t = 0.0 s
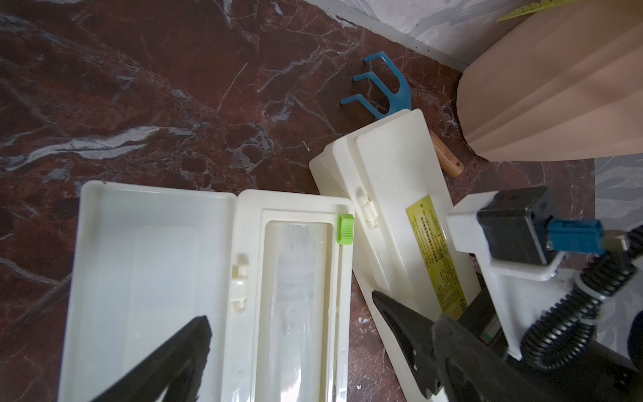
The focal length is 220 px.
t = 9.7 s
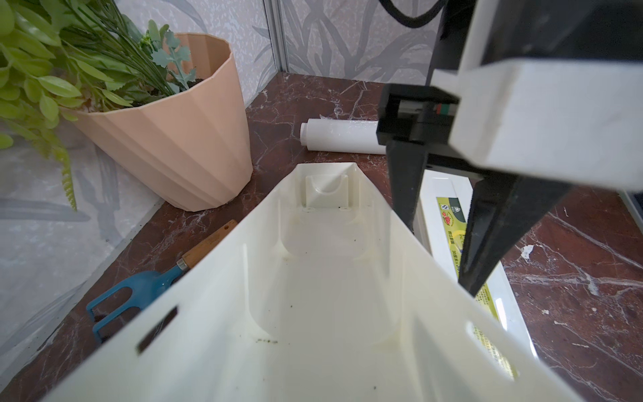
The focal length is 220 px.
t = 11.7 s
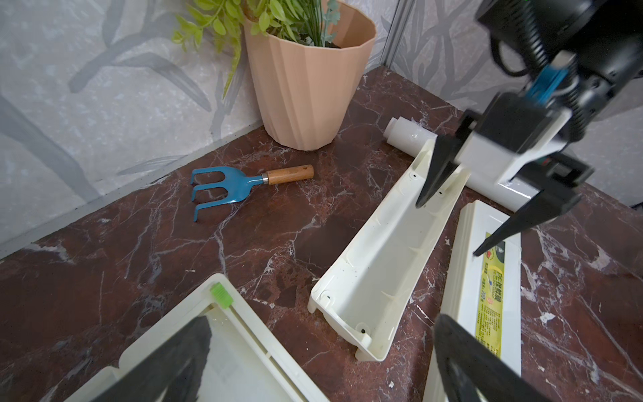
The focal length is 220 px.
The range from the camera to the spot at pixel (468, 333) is eight centimetres.
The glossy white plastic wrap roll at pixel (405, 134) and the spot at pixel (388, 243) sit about twenty-one centimetres from each other.
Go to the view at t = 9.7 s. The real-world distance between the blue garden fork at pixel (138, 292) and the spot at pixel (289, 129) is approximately thirty-seven centimetres.
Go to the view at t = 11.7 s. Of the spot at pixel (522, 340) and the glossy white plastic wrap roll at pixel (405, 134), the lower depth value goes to the spot at pixel (522, 340).
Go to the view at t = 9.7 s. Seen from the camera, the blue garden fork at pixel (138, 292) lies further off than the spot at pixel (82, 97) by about eight centimetres.
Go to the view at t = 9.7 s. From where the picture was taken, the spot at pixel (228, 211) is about thirty-seven centimetres away.
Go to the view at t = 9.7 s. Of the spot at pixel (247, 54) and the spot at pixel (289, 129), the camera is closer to the spot at pixel (289, 129).
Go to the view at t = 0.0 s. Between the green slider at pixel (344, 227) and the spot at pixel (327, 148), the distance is six centimetres.
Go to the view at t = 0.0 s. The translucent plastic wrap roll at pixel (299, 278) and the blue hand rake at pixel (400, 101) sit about twenty-four centimetres from each other.
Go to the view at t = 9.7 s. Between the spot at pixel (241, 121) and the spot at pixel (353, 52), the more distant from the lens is the spot at pixel (353, 52).
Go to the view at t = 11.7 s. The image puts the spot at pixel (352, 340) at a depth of twenty-three centimetres.
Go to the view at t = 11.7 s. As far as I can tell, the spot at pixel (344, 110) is thirty-nine centimetres from the camera.
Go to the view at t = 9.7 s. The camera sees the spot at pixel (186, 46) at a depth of thirty-one centimetres.
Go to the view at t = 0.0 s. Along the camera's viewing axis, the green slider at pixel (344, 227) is seventeen centimetres out.
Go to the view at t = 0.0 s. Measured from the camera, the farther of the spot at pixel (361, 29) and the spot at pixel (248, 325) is the spot at pixel (361, 29).
